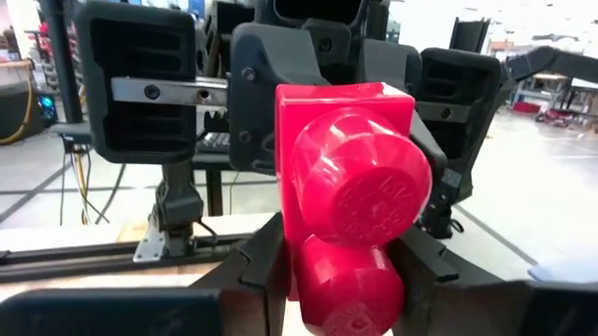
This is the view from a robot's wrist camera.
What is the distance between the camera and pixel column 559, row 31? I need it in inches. ~180.5 inches.
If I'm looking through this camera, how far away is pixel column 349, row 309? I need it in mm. ~74 millimetres.
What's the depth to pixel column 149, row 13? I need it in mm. ~112 millimetres.
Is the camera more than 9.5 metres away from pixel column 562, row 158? No.
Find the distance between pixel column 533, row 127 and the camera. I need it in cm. ~538.0 centimetres.
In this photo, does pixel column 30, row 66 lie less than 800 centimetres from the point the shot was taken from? Yes.
